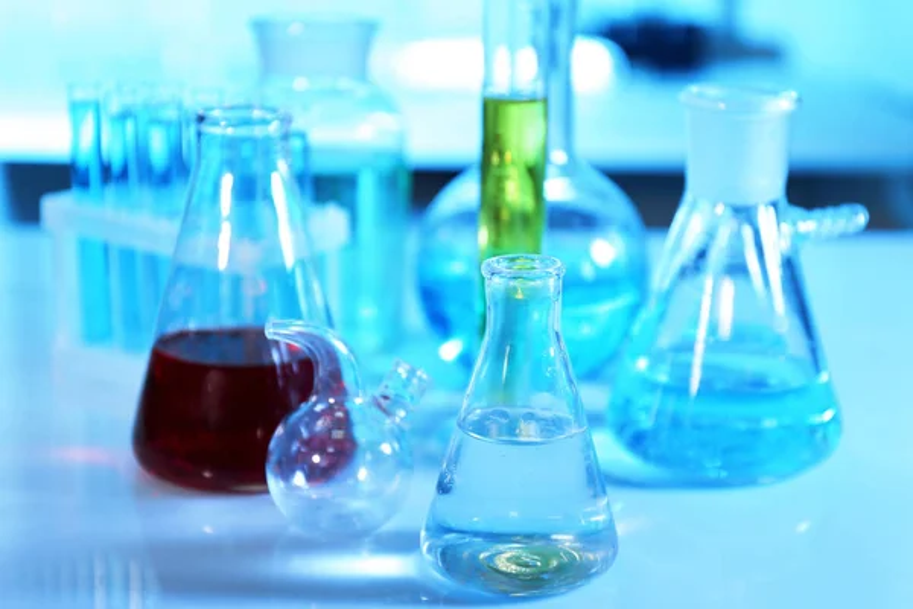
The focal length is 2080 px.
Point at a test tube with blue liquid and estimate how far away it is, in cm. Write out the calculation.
Location: (143, 198)
Endpoints: (137, 350), (146, 86)
Size in the image = √((146 - 137)² + (350 - 86)²) = 264 px
True size ≈ 11.8 cm
Distance from the camera = focal length × true size / size in the image = 2080 × 11.8 / 264 = 93.0 cm
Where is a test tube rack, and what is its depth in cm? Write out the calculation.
Location: (124, 276)
Endpoints: (57, 306), (343, 209)
Size in the image = √((343 - 57)² + (306 - 209)²) = 302 px
True size ≈ 13.5 cm
Distance from the camera = focal length × true size / size in the image = 2080 × 13.5 / 302 = 93.0 cm
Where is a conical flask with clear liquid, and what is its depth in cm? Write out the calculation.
Location: (731, 314)
Endpoints: (712, 484), (752, 89)
Size in the image = √((752 - 712)² + (484 - 89)²) = 397 px
True size ≈ 16.2 cm
Distance from the camera = focal length × true size / size in the image = 2080 × 16.2 / 397 = 84.9 cm
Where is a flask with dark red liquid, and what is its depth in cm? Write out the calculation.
Location: (232, 311)
Endpoints: (204, 487), (259, 110)
Size in the image = √((259 - 204)² + (487 - 110)²) = 381 px
True size ≈ 15.3 cm
Distance from the camera = focal length × true size / size in the image = 2080 × 15.3 / 381 = 83.5 cm
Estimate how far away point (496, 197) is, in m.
0.873
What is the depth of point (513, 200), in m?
0.870
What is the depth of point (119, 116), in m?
0.917
